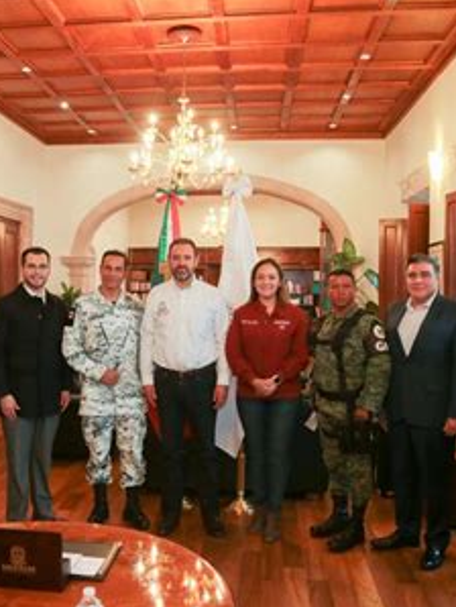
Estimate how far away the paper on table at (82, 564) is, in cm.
173.7
